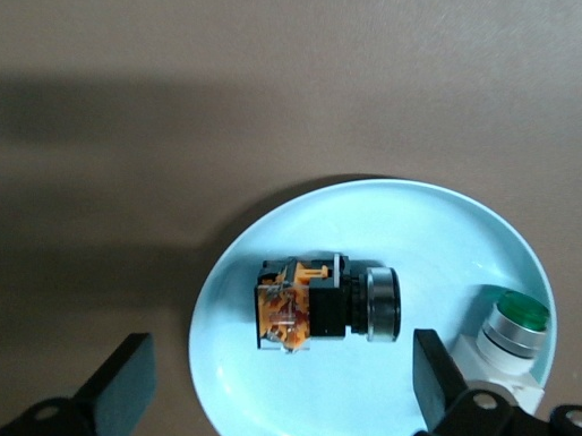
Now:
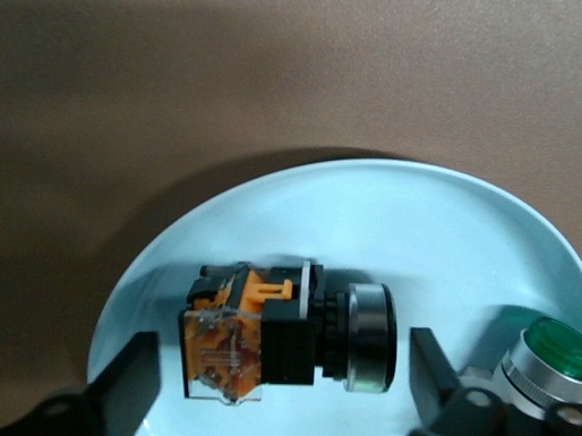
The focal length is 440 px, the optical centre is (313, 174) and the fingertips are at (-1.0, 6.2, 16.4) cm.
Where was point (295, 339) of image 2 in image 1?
[331, 302]
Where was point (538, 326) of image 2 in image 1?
[505, 297]
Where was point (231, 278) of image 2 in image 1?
[285, 267]
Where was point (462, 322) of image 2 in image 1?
[451, 297]
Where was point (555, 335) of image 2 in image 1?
[518, 302]
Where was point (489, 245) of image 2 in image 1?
[466, 239]
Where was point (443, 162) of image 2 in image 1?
[428, 180]
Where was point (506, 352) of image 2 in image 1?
[485, 319]
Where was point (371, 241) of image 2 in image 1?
[382, 239]
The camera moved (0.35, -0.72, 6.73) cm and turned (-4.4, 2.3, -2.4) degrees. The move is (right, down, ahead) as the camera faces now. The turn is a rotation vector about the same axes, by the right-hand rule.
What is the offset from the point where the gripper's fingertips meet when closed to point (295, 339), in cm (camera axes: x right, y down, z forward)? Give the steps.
Match in image 1: (331, 302)
Lens distortion: small
Without the rotation = (331, 302) rotated by (4.4, -2.3, 2.4) degrees = (309, 266)
Shift in y = 266 - 339 = -73 px
Pixels from centre = 266 - 174 = 92 px
Depth = (focal length * move down - pixels from centre * move ahead) / shift = (440 * (-0.72) - 92 * 6.73) / (-73) = (-316.8 - 619.16) / (-73) = -935.96 / (-73) = 12.8 cm
Right of the camera = (x - centre x) * depth / focal length = (295 - 313) * 12.8 / 440 = -0.5 cm
Down from the camera = (y - centre y) * depth / focal length = (339 - 174) * 12.8 / 440 = 4.8 cm
From the fingertips = (right, down, depth) - fingertips = (-0.5, 4.8, 12.8) - (-1.0, 6.2, 16.4) = (0.5, -1.4, -3.6) cm
Between the fingers? maybe
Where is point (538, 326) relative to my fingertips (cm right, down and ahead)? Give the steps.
Match in image 1: (505, 297)
Lens distortion: small
Without the rotation = (505, 297) rotated by (4.4, -2.3, 2.4) degrees = (477, 267)
Shift in x = 477 - 538 = -61 px
Pixels from centre = 477 - 313 = 164 px
Depth = (focal length * move right - pixels from centre * move ahead) / shift = (440 * 0.35 - 164 * 6.73) / (-61) = (154 - 1103.72) / (-61) = -949.72 / (-61) = 15.6 cm
Right of the camera = (x - centre x) * depth / focal length = (538 - 313) * 15.6 / 440 = 8.0 cm
Down from the camera = (y - centre y) * depth / focal length = (326 - 174) * 15.6 / 440 = 5.4 cm
From the fingertips = (right, down, depth) - fingertips = (8.0, 5.4, 15.6) - (-1.0, 6.2, 16.4) = (9.0, -0.8, -0.8) cm
Between the fingers? no
